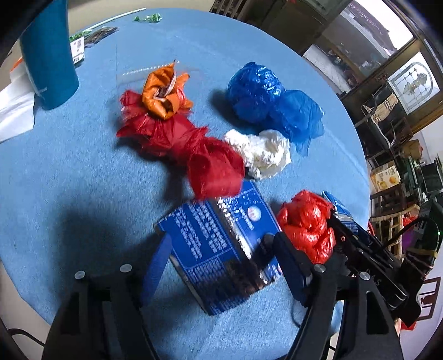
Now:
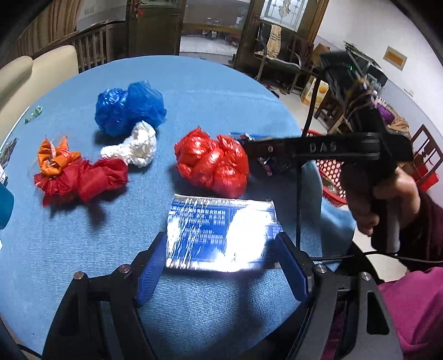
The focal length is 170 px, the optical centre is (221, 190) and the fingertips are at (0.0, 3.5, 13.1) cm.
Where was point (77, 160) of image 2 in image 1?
[185, 111]
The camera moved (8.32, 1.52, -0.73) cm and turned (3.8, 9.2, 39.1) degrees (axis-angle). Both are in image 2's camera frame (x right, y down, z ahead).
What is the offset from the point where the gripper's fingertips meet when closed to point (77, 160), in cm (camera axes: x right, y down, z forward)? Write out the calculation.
Same point in image 1: (185, 111)
Lens distortion: too large to triangulate
Depth ≈ 14.8 cm
Right of the camera ≈ -17.2 cm
Down from the camera ≈ -3.6 cm
From the fingertips = (right, down, depth) − fingertips = (-17.2, -3.6, 14.8) − (0.0, 3.5, 13.1) = (-17.2, -7.1, 1.7) cm
Between the fingers? no
